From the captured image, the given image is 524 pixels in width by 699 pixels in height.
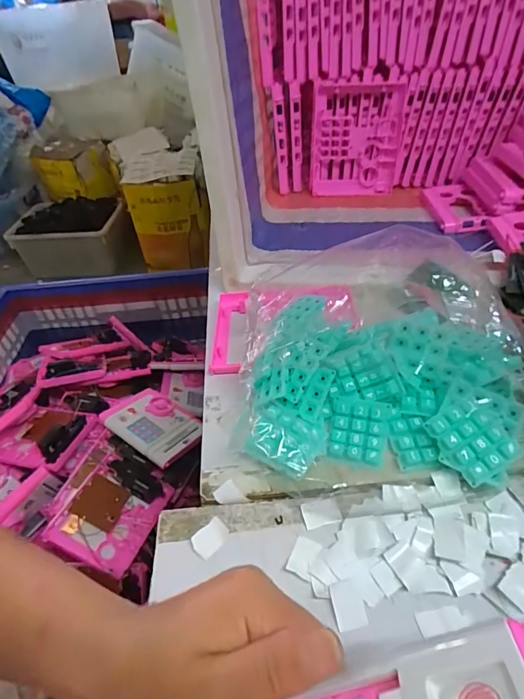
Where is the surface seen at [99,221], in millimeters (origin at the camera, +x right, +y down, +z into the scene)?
(-676, -533, 1774)

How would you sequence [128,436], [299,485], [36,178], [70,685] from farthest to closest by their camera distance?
1. [36,178]
2. [128,436]
3. [299,485]
4. [70,685]

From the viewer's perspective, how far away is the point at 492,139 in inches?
25.52

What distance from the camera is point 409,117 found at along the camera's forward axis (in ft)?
2.125

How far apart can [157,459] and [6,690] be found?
1.345 ft

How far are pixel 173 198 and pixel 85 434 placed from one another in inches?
41.59

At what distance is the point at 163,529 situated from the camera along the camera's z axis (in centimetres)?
34.2

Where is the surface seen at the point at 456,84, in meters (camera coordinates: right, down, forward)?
(0.279, -0.379, 0.612)

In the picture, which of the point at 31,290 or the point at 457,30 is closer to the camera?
the point at 457,30

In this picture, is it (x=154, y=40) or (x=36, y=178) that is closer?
(x=154, y=40)

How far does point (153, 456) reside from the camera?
71.8cm

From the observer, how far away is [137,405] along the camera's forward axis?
0.793 metres

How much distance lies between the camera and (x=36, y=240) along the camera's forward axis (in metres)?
1.791

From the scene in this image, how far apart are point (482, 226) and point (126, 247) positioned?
61.03 inches

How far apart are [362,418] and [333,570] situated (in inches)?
4.81

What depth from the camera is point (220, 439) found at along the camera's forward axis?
0.393 metres

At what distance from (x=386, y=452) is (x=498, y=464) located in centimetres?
8.3

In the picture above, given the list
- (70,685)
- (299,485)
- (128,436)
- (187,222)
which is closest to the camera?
(70,685)

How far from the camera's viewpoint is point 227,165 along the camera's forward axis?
0.499m

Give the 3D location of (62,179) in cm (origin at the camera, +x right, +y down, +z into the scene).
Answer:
(-89.9, -76.5, 192.5)

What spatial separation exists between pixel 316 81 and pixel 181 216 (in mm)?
1073

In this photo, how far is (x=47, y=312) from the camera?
45.18 inches
